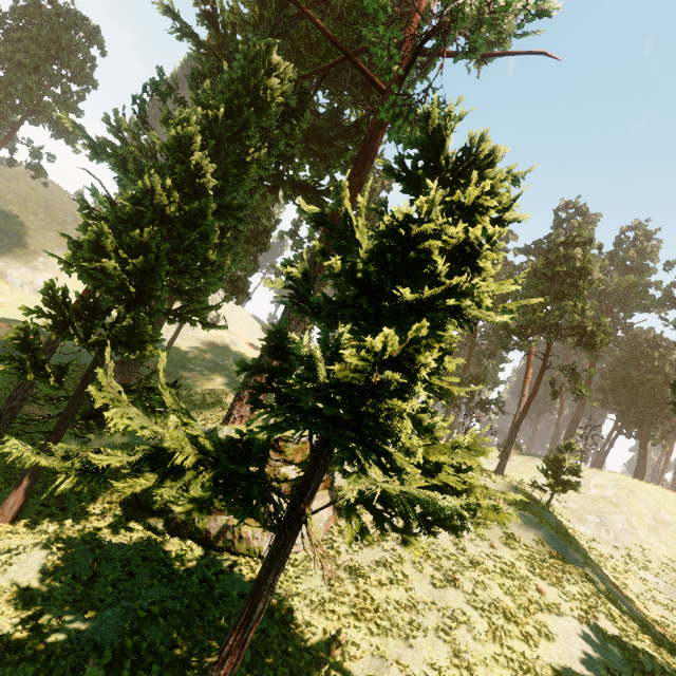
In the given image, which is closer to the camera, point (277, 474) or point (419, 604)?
point (419, 604)

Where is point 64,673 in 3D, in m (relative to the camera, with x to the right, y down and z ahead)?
(-6.63, 8.14, 8.20)

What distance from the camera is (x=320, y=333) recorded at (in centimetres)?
627

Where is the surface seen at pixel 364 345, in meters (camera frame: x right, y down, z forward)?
(0.42, 0.12, 5.28)

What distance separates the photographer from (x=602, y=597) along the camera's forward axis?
615 inches

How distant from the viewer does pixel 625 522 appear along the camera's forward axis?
28516mm

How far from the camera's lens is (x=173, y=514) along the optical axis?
596 inches

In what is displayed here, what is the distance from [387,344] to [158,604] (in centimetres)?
1183

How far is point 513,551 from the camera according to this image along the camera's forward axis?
53.9 ft

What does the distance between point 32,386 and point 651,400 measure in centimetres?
6789

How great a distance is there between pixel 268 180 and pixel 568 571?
108 ft

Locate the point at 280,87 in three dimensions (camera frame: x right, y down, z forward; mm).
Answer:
(-2922, -12733, 17156)

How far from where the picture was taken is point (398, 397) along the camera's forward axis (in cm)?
545

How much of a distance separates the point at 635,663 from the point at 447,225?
697 inches

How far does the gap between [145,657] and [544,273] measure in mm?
35513

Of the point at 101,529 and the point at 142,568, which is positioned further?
the point at 101,529

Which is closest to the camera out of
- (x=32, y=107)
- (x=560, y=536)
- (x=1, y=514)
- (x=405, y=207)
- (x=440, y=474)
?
(x=405, y=207)

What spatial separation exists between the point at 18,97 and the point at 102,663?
66.0m

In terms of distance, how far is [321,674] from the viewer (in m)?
9.20

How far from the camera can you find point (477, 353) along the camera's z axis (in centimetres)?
4812

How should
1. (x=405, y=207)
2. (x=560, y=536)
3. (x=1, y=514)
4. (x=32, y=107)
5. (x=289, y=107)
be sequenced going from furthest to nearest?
(x=32, y=107) → (x=289, y=107) → (x=560, y=536) → (x=1, y=514) → (x=405, y=207)

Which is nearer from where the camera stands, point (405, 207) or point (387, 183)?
point (405, 207)

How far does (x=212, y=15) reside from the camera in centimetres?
2678
